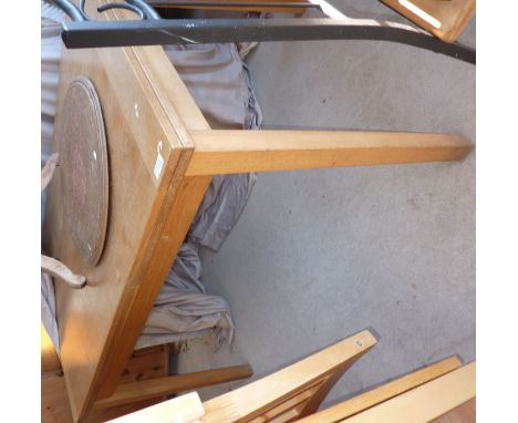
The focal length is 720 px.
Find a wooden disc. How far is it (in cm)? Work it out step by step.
Pixel: (84, 169)
Edge pixels: (80, 76), (89, 265)
Span in pixels = sqrt((89 - 80)^2 + (265 - 76)^2) = 189 px
Real span ≈ 49.0 cm
Depth = focal length * real span / span in pixels = 720 * 49.0 / 189 = 186.7 cm
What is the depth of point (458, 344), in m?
1.706
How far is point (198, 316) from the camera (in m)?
2.511
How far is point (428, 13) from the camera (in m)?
1.502
